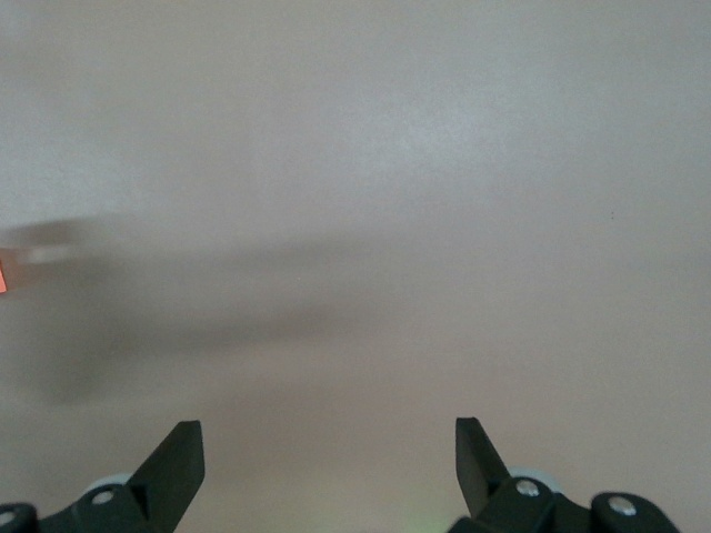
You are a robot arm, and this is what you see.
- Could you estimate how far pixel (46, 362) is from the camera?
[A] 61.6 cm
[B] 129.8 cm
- A
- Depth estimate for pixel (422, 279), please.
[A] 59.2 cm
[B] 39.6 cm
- A
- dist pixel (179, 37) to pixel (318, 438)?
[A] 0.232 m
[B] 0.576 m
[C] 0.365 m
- B
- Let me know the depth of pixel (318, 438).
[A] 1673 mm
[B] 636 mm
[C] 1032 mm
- B
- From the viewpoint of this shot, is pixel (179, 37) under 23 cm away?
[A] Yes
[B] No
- B
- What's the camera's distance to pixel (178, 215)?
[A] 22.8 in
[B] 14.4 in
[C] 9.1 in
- A
